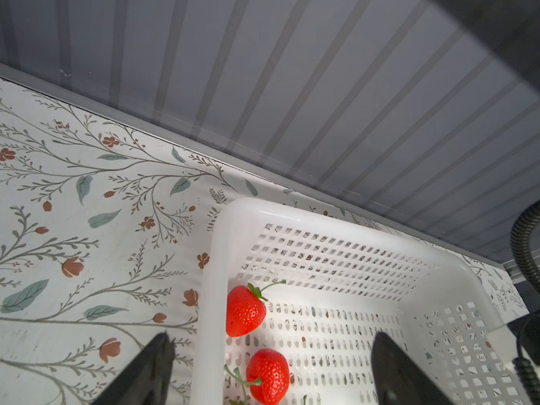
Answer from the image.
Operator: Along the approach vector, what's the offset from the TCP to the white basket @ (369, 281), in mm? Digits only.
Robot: 184
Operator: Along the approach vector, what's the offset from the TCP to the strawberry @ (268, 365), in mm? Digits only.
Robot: 80
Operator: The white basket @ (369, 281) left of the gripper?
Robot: No.
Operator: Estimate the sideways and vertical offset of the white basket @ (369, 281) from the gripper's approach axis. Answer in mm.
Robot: 122 right and 147 down
